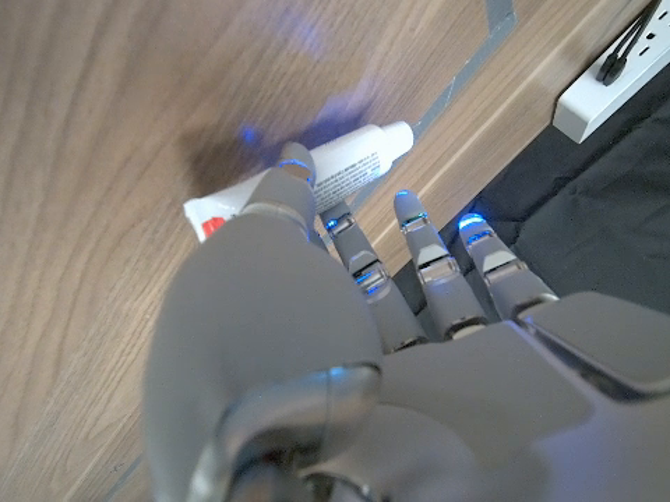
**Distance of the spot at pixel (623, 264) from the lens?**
46.3 cm

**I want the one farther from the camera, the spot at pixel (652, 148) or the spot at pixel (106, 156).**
The spot at pixel (652, 148)

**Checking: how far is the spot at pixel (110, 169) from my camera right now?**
12.9 cm

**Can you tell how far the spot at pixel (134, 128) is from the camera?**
12.3 cm

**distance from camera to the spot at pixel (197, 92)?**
12.8 cm

